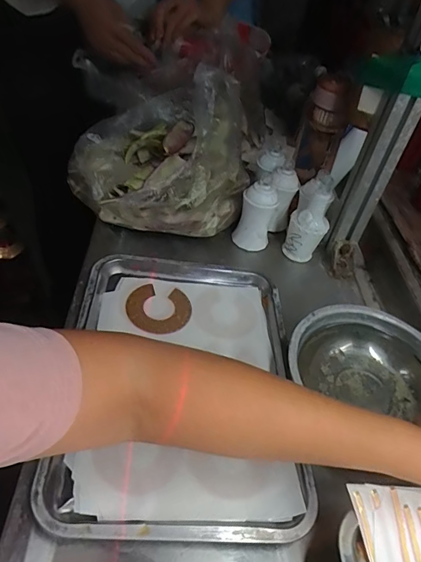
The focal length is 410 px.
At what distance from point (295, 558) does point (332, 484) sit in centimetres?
7.4

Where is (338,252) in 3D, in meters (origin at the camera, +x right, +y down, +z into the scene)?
(0.209, -0.047, 0.668)

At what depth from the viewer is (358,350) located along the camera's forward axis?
0.518m

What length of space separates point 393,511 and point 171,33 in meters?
0.811

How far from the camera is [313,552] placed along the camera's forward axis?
37.2 cm

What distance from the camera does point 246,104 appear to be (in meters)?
0.903

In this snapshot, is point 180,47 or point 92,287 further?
point 180,47

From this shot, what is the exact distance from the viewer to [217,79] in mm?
631

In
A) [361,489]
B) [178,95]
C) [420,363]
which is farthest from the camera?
[178,95]

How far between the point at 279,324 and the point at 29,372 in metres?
0.378

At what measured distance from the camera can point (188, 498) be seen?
14.84 inches

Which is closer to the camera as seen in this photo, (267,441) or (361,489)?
(267,441)

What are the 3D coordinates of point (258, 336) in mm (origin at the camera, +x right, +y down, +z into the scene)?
(63, 73, 537)

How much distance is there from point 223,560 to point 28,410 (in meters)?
0.251

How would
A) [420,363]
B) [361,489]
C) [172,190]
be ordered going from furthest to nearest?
[172,190] > [420,363] > [361,489]

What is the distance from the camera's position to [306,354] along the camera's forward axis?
0.500m

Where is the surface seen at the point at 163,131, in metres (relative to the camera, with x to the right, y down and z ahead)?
(-0.075, -0.239, 0.656)

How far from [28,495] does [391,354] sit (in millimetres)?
424

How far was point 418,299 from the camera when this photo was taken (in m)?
0.590

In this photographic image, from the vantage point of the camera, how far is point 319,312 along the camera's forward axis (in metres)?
0.518

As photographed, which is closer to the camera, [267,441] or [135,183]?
[267,441]

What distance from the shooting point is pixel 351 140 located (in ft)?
2.610
